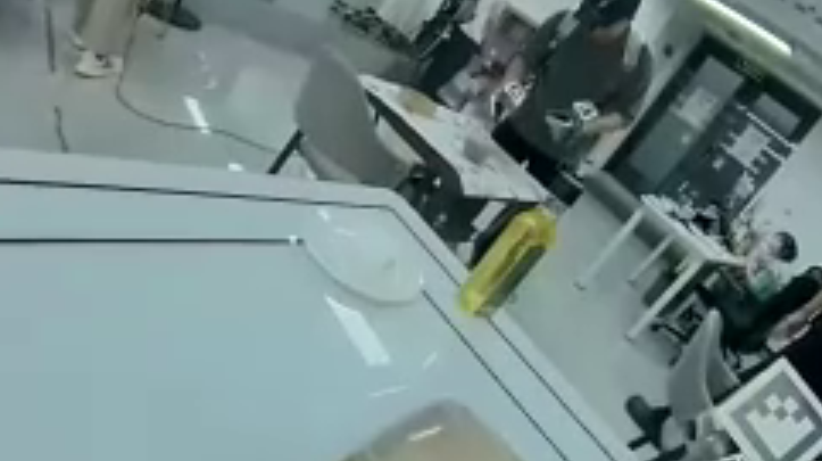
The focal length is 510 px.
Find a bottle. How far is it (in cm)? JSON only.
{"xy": [523, 240], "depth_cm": 59.9}
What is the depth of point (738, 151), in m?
4.738
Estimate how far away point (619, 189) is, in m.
5.253
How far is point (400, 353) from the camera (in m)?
0.510
